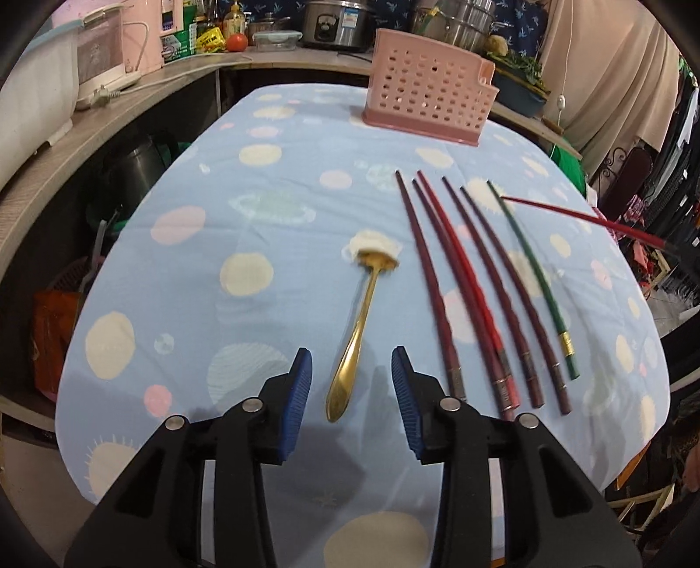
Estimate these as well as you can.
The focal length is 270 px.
(1) Which is at less depth: pixel (187, 430) or pixel (148, 407)?
Solution: pixel (187, 430)
(2) Which is at less depth: pixel (315, 133) or pixel (238, 276)?
Solution: pixel (238, 276)
(3) Which is at less depth: pixel (292, 353) or pixel (443, 299)?
Solution: pixel (292, 353)
(4) depth from camera for pixel (441, 64)
Measure in cm.
Solution: 24.5 centimetres
(5) Could you work out the distance between pixel (441, 64) and pixel (443, 299)? Measure in cm.
Solution: 30.7 centimetres
